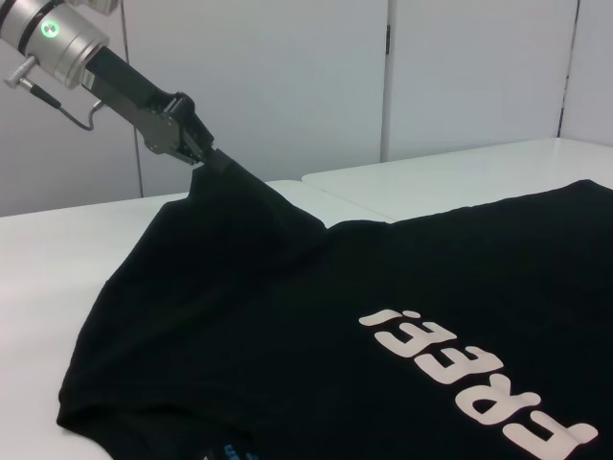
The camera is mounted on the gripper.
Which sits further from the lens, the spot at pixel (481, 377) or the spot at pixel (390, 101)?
the spot at pixel (390, 101)

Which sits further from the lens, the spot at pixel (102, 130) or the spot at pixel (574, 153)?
the spot at pixel (574, 153)

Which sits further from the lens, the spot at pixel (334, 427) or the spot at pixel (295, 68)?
the spot at pixel (295, 68)

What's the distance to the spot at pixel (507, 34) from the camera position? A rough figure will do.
40 in

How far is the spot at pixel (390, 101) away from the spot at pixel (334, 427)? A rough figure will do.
29 in

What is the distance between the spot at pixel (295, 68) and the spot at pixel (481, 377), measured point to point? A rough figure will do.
25 in

